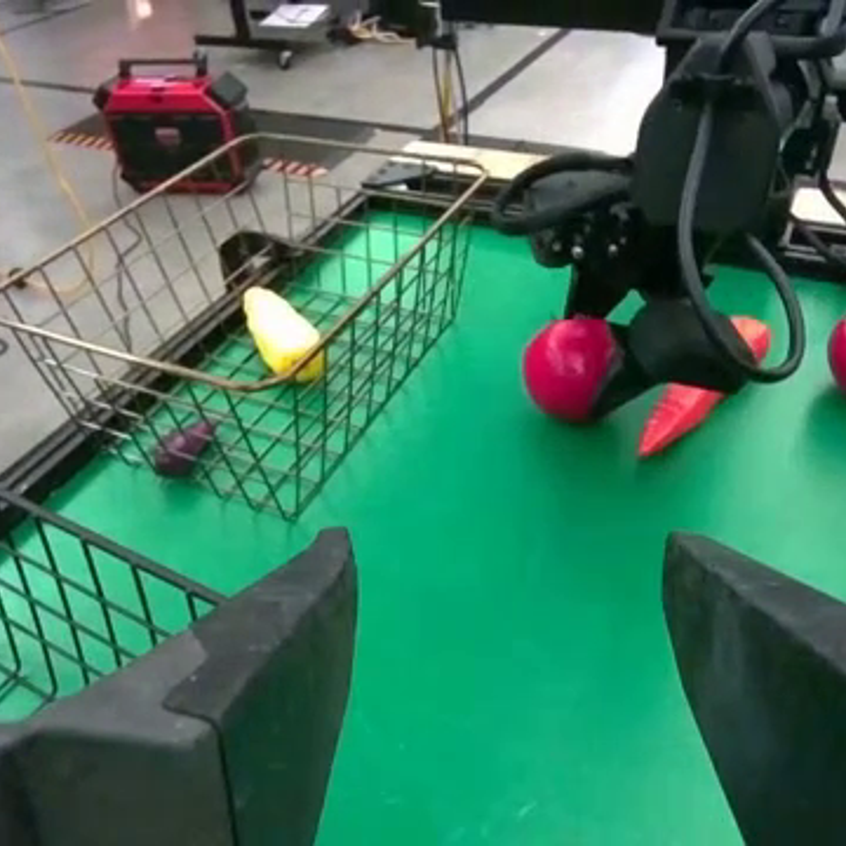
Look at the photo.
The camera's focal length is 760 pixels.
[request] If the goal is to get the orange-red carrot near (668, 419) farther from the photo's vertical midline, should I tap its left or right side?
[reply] left
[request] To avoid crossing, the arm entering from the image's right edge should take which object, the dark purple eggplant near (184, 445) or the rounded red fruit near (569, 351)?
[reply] the rounded red fruit
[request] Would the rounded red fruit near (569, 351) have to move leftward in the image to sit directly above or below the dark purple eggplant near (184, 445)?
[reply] yes
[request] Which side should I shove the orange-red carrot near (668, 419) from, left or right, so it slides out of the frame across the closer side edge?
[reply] left
